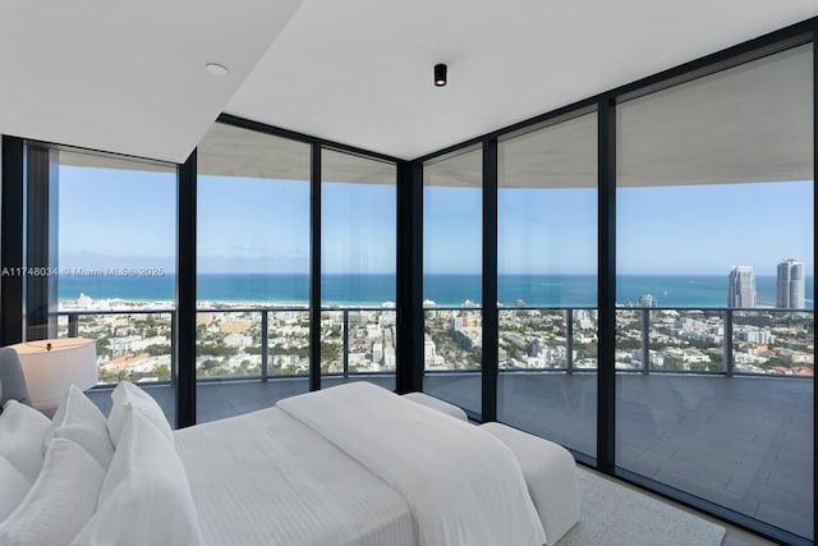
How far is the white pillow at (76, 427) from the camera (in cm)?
155.0
